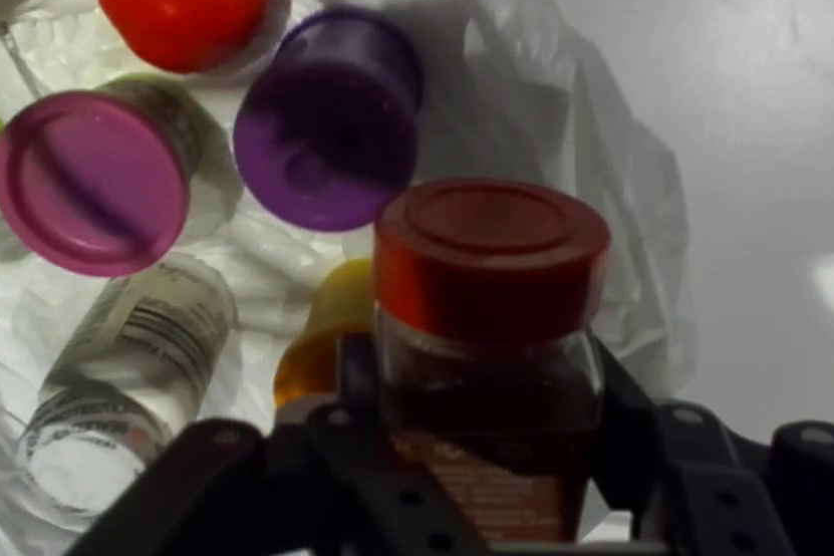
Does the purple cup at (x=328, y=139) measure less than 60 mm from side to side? Yes.
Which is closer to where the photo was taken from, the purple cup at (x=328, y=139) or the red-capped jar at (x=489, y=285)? The red-capped jar.
